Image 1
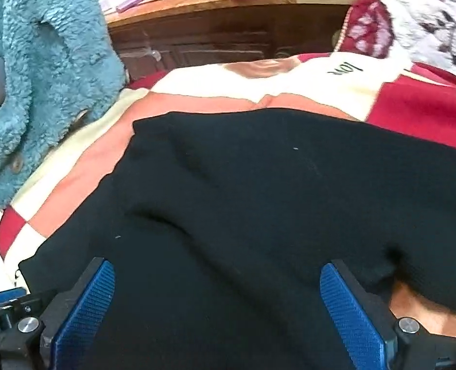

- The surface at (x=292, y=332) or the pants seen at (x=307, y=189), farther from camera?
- the pants seen at (x=307, y=189)
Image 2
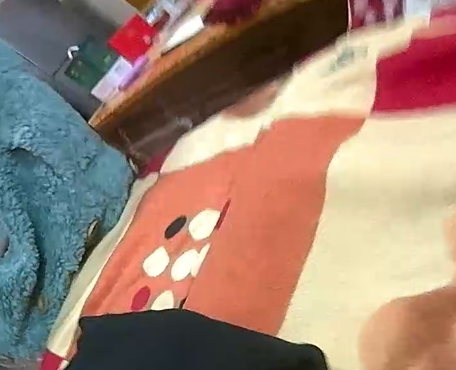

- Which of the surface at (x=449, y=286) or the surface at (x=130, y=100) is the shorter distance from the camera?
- the surface at (x=449, y=286)
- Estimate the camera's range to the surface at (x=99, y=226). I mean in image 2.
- 19.8 inches
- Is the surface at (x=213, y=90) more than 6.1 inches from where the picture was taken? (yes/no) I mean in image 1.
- yes
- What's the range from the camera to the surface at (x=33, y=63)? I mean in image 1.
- 13.4 inches
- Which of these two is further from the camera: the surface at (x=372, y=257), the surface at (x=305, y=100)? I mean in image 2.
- the surface at (x=305, y=100)
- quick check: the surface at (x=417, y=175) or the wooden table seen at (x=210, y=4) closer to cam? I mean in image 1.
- the surface at (x=417, y=175)
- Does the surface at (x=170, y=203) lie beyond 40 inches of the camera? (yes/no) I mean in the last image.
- no
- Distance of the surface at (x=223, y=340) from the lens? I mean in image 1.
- 6.2 inches
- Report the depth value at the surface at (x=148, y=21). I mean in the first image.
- 36.4 inches
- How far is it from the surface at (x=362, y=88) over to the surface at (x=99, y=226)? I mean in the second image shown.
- 14.6 inches
